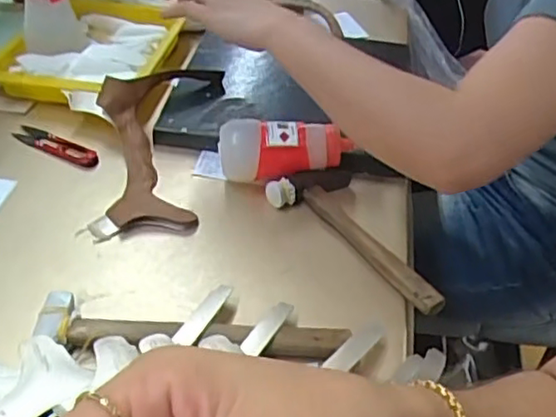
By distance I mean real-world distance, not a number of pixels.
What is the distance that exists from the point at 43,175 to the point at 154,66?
0.777 feet

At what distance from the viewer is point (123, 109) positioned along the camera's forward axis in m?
0.726

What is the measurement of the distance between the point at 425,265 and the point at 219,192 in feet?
0.930

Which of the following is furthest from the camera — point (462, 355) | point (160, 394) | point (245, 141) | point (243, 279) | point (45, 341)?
point (462, 355)

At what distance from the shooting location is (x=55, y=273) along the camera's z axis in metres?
0.573

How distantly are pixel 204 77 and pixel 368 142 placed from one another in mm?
308

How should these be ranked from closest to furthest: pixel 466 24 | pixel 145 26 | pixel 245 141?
pixel 245 141 < pixel 145 26 < pixel 466 24

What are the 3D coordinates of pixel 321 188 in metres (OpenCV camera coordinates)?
(0.046, -0.022, 0.674)

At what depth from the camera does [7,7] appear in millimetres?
916

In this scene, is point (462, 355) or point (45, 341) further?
point (462, 355)

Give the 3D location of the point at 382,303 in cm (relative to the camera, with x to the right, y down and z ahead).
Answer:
(9.4, 8.6, 56.4)

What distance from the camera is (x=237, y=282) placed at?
1.866 feet

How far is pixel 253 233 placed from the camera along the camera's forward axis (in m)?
0.632

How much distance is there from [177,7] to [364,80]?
0.217 m

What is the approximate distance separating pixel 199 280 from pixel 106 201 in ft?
0.477

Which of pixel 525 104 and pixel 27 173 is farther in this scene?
pixel 27 173

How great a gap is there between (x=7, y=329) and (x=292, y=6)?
707mm

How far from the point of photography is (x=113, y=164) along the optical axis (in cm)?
69.8

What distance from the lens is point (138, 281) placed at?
22.49 inches

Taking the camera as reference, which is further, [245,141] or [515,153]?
[245,141]

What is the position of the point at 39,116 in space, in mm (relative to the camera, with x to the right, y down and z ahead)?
(-282, -109, 766)

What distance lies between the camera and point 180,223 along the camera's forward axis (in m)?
0.631

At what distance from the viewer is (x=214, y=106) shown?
29.99 inches
